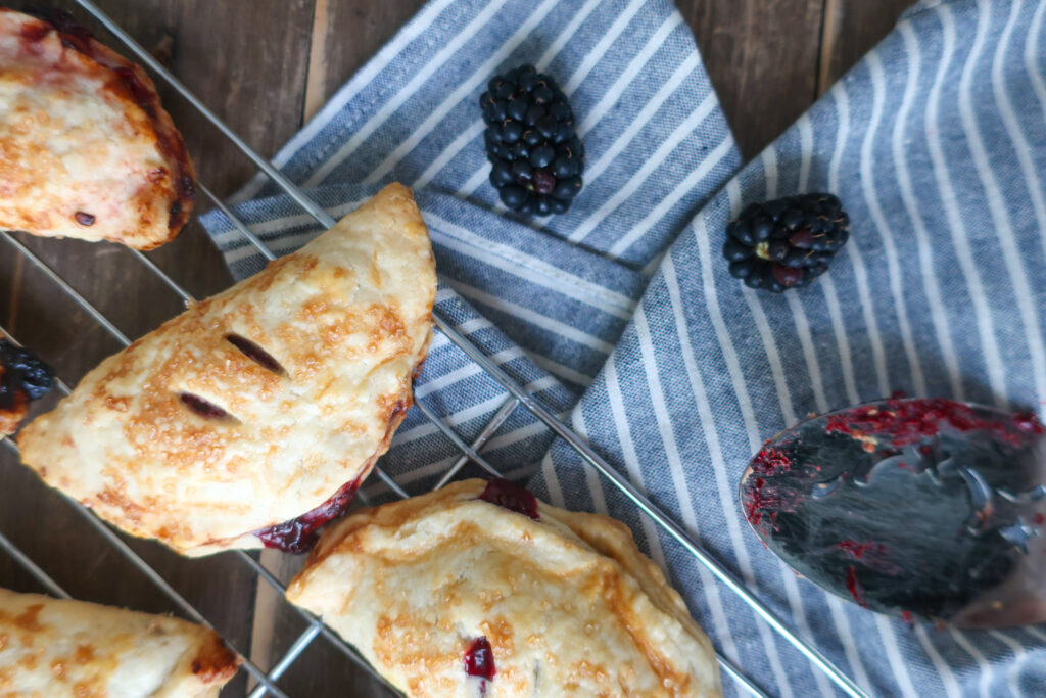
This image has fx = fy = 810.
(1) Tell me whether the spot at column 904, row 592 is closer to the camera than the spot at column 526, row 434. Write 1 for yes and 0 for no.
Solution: 1
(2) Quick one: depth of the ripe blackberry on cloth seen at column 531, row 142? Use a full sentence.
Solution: The ripe blackberry on cloth seen at column 531, row 142 lies at roughly 0.195 m from the camera.
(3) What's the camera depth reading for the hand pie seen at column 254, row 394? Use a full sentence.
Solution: The scene depth at the hand pie seen at column 254, row 394 is 0.172 m.
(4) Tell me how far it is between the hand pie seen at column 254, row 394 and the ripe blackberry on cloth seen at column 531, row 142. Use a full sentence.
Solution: The hand pie seen at column 254, row 394 and the ripe blackberry on cloth seen at column 531, row 142 sit about 0.087 m from each other.
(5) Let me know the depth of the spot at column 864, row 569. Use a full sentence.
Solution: The camera sees the spot at column 864, row 569 at a depth of 0.182 m.
